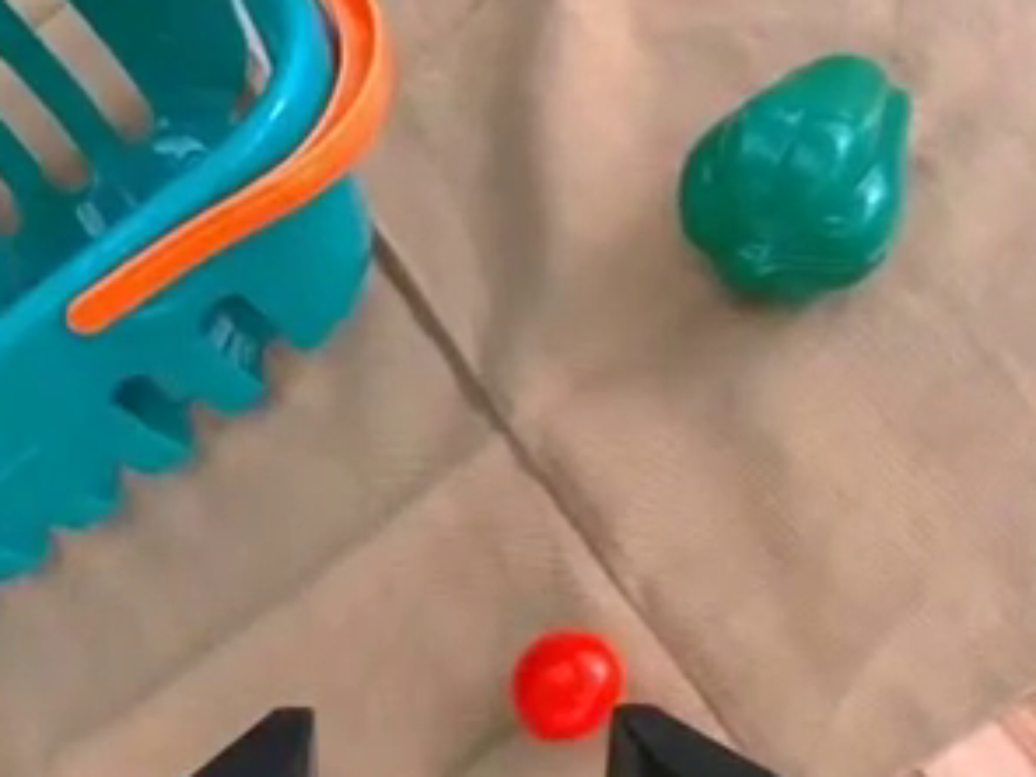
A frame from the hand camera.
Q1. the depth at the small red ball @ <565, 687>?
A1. In camera coordinates, the small red ball @ <565, 687> has a depth of 25 centimetres.

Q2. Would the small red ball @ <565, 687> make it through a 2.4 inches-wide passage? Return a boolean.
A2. True

